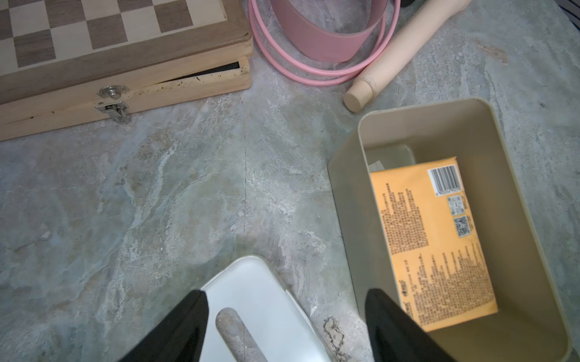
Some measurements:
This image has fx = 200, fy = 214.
To face the wooden chess case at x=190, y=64 head-on, the hand should translate 9 centimetres to the left and 10 centimetres up.
The along-axis distance from the fingertips to the wooden chess case works out to 17 centimetres.
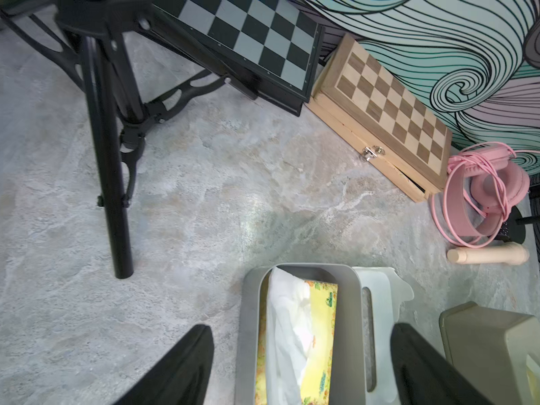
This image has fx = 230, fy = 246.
To face the black tripod leg at x=95, y=65 head-on, the hand should translate 13 centimetres to the left and 10 centimetres up.
The along-axis distance from the fingertips to the black tripod leg at x=95, y=65 works out to 11 centimetres.
